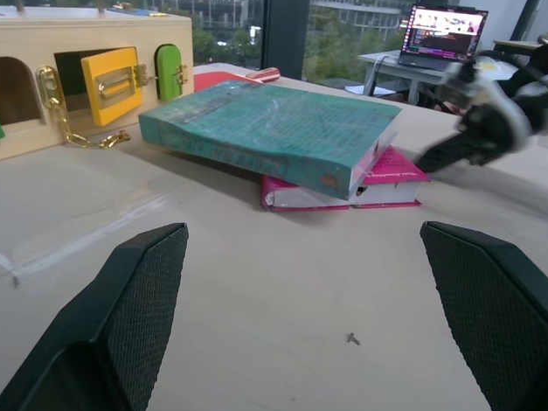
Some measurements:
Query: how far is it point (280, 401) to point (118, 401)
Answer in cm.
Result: 11.7 cm
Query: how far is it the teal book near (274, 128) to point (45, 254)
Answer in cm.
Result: 22.3 cm
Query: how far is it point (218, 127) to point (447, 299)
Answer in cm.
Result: 29.8 cm
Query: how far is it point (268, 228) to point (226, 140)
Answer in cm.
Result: 9.9 cm
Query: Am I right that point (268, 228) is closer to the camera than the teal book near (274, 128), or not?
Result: yes
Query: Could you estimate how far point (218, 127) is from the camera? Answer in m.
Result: 0.350 m
